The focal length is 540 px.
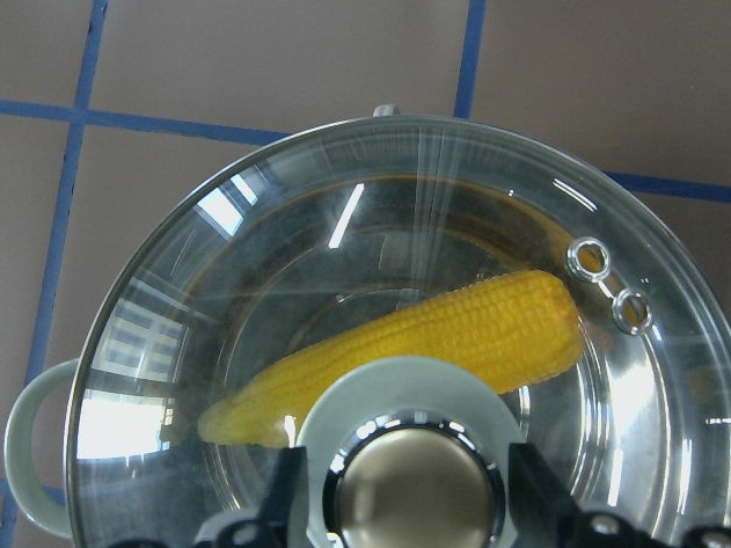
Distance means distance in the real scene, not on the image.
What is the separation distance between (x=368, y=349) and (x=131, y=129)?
0.224 meters

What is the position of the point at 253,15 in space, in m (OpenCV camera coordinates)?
(-0.072, -0.166, 0.344)

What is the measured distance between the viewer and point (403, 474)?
130 millimetres

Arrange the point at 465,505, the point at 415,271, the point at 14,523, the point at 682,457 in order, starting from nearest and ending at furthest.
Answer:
the point at 465,505
the point at 682,457
the point at 415,271
the point at 14,523

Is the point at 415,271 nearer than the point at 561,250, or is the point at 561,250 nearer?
the point at 561,250

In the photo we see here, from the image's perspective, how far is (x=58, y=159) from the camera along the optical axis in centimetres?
34.5

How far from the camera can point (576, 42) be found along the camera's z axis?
32.8 cm

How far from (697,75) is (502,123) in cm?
12.2

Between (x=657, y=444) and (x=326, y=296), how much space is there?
161 millimetres

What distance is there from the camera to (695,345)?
0.192m

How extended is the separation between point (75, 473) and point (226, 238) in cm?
10.1

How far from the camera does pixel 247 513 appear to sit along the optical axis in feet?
0.379

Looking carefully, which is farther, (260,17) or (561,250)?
(260,17)

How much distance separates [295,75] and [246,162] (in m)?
0.161

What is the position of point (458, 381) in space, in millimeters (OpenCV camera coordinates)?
(27, 32, 157)

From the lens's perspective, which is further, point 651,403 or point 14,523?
point 14,523

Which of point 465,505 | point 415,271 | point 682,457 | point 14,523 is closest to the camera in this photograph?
point 465,505

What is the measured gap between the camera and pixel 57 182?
0.344 meters

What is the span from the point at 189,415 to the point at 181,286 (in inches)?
2.35

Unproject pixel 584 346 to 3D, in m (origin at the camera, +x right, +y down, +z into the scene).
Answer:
(0.099, 0.033, 0.241)

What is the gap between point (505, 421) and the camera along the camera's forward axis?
0.504ft

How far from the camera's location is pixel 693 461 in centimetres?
19.5

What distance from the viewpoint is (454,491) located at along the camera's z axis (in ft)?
0.424
